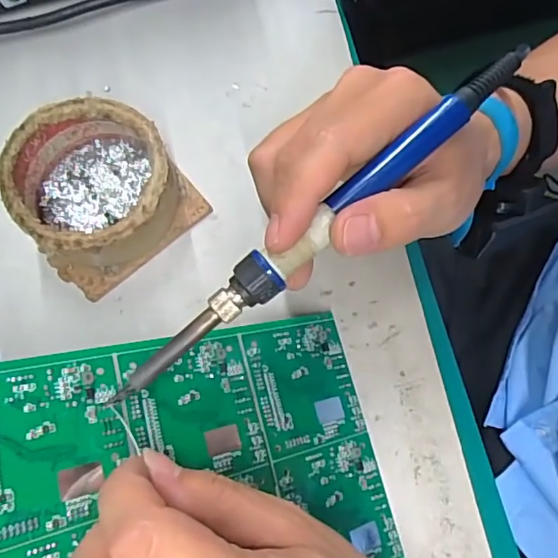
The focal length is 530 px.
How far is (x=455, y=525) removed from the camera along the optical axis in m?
0.263

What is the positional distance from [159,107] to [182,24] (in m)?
0.059

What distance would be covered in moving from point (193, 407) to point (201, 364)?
0.020 metres

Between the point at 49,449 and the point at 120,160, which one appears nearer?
the point at 49,449

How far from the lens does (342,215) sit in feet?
0.644

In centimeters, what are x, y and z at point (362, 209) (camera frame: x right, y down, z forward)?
(3.1, -2.6, 19.8)

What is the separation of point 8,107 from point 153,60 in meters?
0.096

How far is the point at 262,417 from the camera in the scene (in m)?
0.246

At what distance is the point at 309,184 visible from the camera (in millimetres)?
195

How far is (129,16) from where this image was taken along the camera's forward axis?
0.330 m

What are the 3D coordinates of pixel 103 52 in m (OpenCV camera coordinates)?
(-0.109, -0.141, 0.326)

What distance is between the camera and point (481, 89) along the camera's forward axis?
208mm

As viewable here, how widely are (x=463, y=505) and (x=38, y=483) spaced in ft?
0.649

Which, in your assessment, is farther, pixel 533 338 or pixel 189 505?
pixel 533 338

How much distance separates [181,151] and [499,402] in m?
0.319

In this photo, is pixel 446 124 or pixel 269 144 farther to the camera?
pixel 269 144

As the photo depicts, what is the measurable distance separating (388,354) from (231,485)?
0.124m

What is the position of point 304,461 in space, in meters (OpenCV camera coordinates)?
(0.012, 0.086, 0.248)

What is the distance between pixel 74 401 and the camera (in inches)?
8.12

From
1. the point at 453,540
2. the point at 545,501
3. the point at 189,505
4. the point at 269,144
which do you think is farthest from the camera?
the point at 545,501

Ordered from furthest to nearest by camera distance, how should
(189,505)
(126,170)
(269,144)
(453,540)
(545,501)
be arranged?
(545,501)
(126,170)
(453,540)
(269,144)
(189,505)

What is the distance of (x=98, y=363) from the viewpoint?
0.216 meters

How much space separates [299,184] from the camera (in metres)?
0.195
